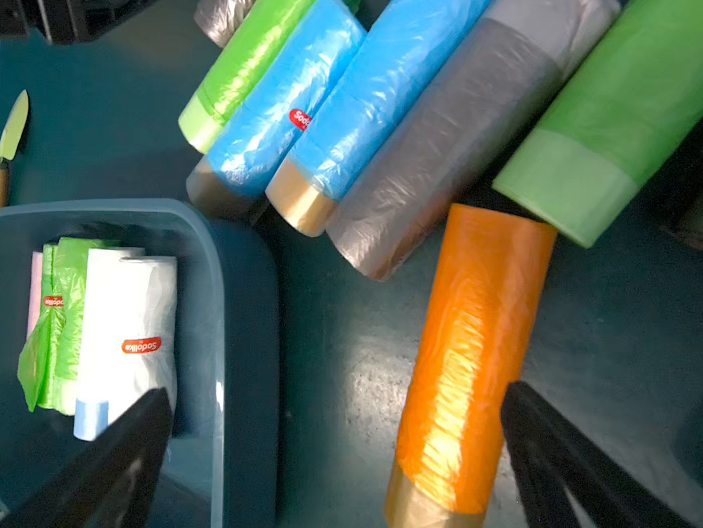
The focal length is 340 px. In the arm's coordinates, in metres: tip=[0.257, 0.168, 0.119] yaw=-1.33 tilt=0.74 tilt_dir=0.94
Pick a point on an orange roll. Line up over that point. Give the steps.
Orange roll: pixel (471, 352)
Going straight down, the gripper lands at: (415, 348)
Offset right in the picture ≈ 0.026 m
Offset up in the picture ≈ 0.004 m
Picture right, in the arm's axes = (cos(yaw), sin(yaw)) = (cos(-1.33), sin(-1.33)) = (0.238, -0.971)
Picture up, in the arm's axes = (-sin(yaw), cos(yaw)) = (0.971, 0.238)
Move = offset right × picture right + offset up × picture up = 0.026 × (0.238, -0.971) + 0.004 × (0.971, 0.238) = (0.010, -0.024) m
New position = tip + move = (0.257, 0.168) + (0.010, -0.024) = (0.267, 0.144) m
Distance to move = √(0.010² + (-0.024)²) = 0.026 m
Already lined up (within 0.02 m)? 0.026 ≥ 0.02, so no
